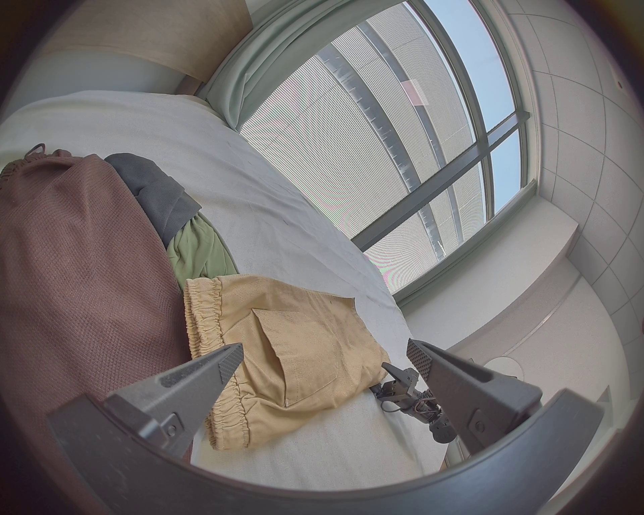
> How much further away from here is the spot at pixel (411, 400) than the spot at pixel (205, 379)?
0.240 m
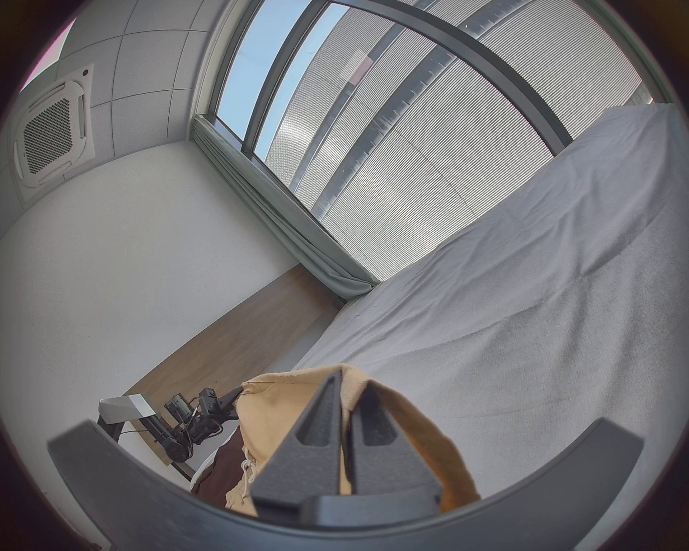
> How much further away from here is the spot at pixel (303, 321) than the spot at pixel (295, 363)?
0.169 m
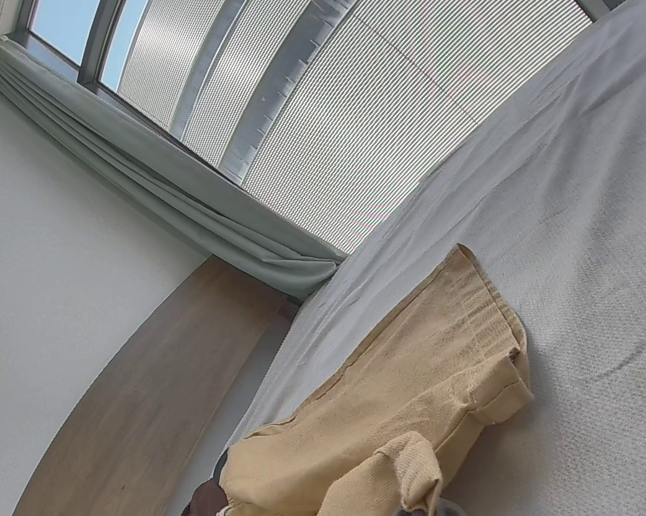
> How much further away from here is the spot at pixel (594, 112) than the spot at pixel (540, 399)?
0.142 m
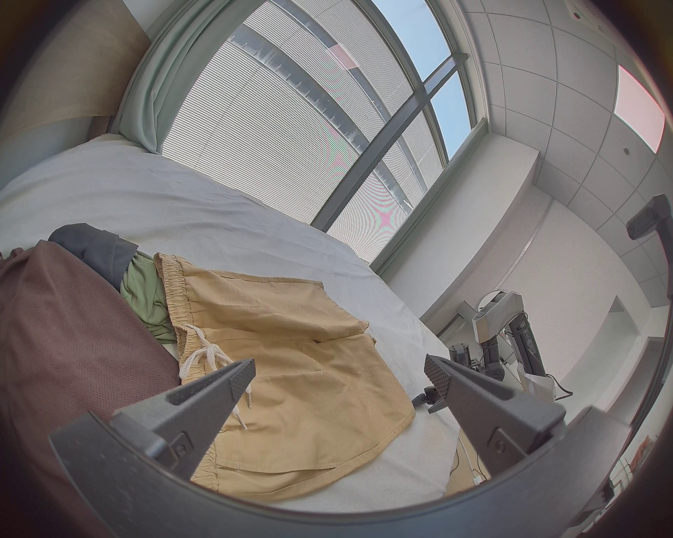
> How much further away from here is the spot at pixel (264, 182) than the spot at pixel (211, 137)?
0.383 m
